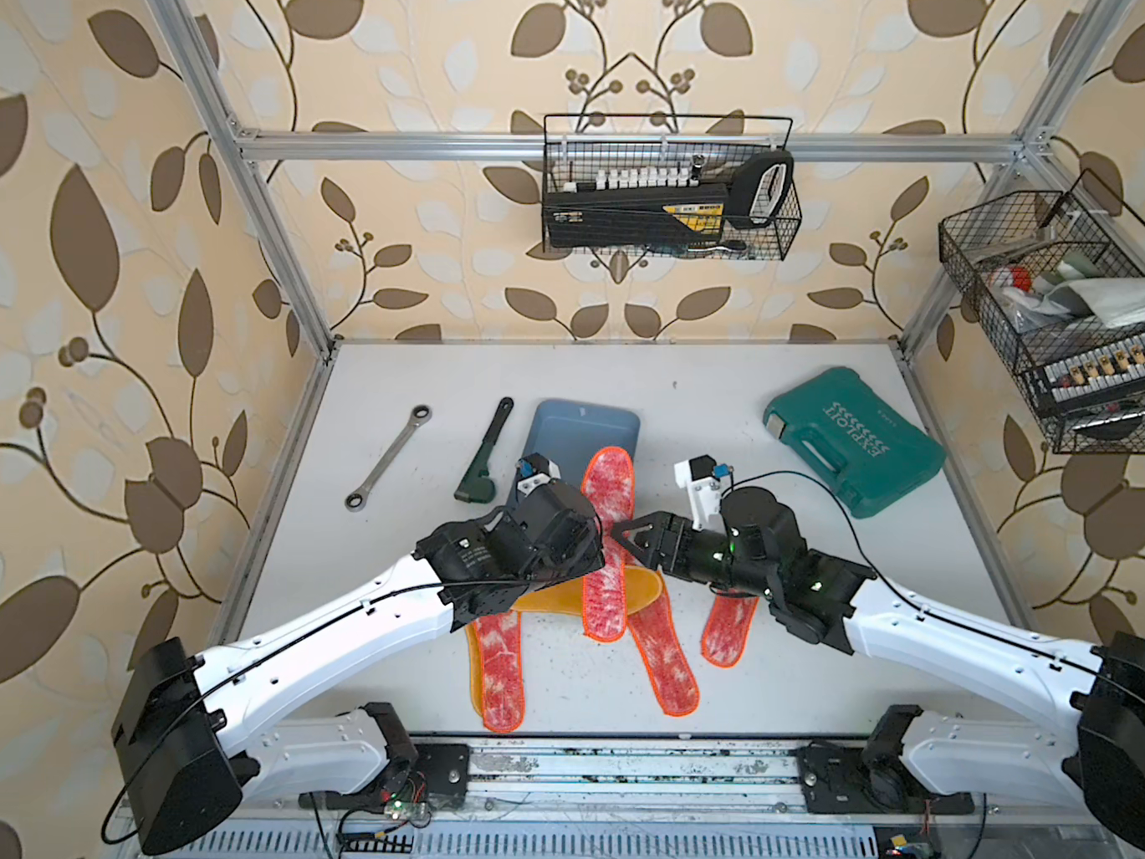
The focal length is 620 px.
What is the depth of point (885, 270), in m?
1.12
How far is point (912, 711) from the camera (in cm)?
66.5
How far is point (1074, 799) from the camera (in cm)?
47.8
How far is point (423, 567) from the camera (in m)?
0.52
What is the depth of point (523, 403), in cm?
112.6
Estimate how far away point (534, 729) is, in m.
0.80
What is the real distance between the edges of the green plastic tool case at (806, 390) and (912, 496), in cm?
24.2
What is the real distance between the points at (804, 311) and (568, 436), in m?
0.53
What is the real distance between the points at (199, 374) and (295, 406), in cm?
31.3
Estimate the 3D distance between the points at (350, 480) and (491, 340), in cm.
40.5
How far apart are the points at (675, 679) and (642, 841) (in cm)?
18.7
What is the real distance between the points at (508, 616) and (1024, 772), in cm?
59.2
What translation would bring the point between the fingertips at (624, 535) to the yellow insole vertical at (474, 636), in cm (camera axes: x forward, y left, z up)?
7.7, 20.2, -15.7
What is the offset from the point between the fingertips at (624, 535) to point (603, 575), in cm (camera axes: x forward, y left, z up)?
-1.3, 2.7, -4.6
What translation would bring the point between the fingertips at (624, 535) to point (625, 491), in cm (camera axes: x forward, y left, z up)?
0.8, -0.2, 5.5
